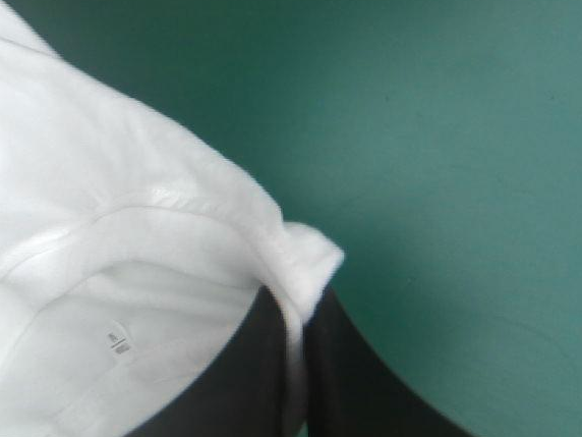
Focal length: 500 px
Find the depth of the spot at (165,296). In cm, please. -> 16.1 cm.
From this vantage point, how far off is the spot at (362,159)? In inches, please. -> 8.5 in.
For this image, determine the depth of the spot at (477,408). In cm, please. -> 21.2 cm.
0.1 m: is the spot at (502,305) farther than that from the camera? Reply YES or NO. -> YES.
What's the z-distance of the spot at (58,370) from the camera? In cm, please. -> 17.1 cm.
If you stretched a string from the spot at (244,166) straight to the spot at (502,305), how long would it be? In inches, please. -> 4.8 in.
